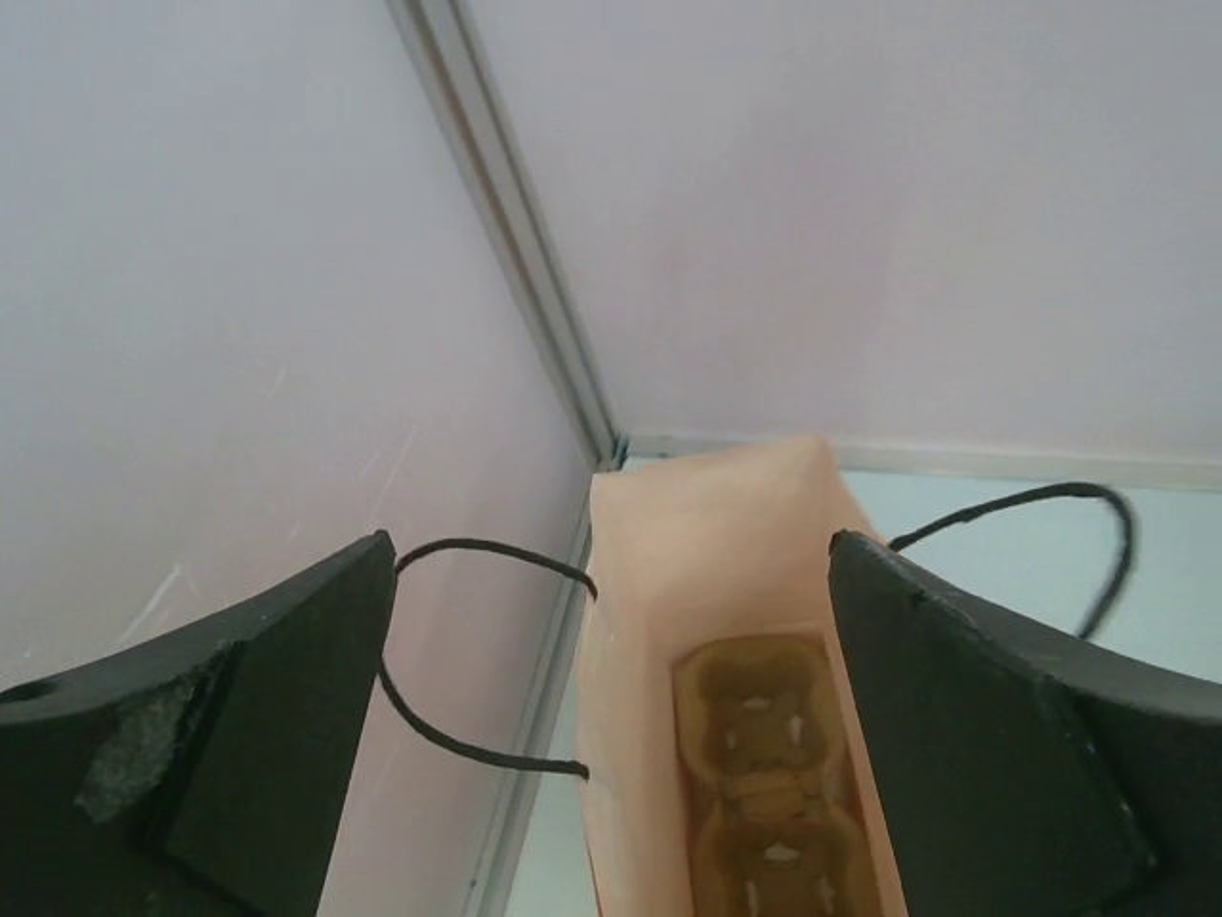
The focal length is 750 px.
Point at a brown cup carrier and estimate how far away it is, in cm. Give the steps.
Location: (774, 784)
Opposite edges: (686, 788), (852, 771)
Size in pixels = sqrt((852 - 686)^2 + (788 - 771)^2) = 167 px
Actual size ≈ 10.5 cm
Distance = focal length * actual size / size in pixels = 750 * 10.5 / 167 = 47.2 cm
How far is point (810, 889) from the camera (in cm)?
44.1
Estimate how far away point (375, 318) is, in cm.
39.4
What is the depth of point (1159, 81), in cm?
36.2
